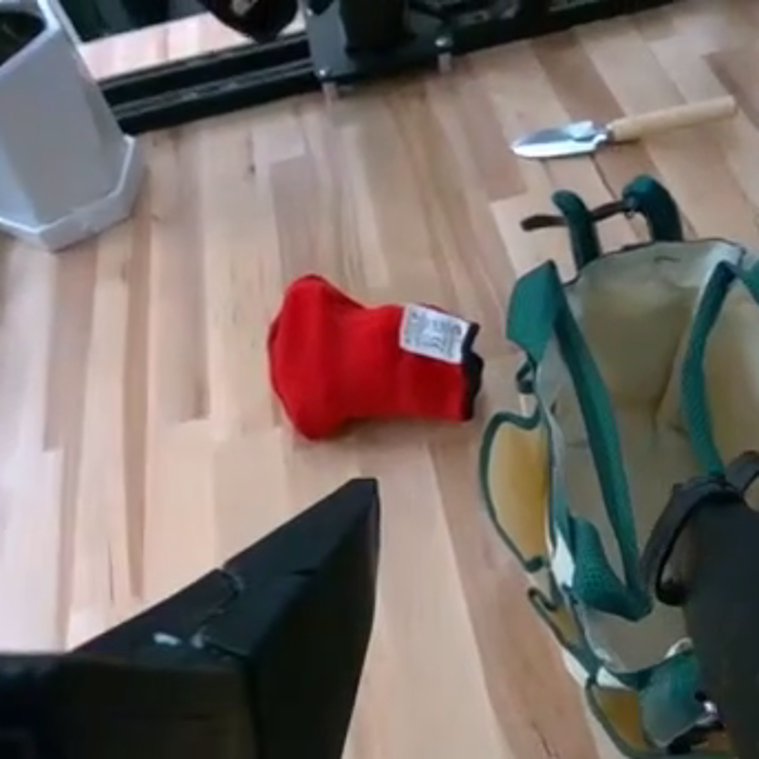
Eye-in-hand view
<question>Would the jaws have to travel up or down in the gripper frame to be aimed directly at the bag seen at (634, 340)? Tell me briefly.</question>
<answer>Move down.</answer>
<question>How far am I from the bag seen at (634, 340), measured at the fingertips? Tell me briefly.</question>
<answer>My estimate: 23 cm.</answer>
